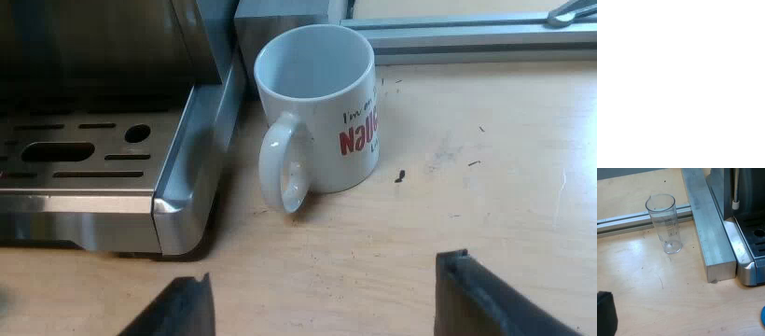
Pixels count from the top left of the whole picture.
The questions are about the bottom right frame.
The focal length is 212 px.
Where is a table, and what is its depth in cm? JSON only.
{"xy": [650, 290], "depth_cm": 39.3}
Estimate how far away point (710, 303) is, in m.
0.363
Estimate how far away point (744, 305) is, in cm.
35.5
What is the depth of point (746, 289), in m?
0.373
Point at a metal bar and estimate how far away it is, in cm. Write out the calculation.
Pixel: (713, 238)
Edges: (695, 226), (720, 220)
Span in the image = sqrt((720 - 695)**2 + (226 - 220)**2) = 26 px
Real span ~ 5.2 cm
Depth = focal length * real span / span in the image = 212 * 5.2 / 26 = 42.4 cm
